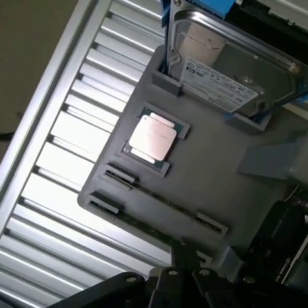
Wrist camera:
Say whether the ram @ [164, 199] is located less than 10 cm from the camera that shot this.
No
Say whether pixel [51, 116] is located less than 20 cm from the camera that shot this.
No
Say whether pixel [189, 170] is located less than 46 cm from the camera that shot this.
Yes
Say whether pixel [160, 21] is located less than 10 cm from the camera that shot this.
No
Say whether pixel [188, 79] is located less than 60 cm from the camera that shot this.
Yes
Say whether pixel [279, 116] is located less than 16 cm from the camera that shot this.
No
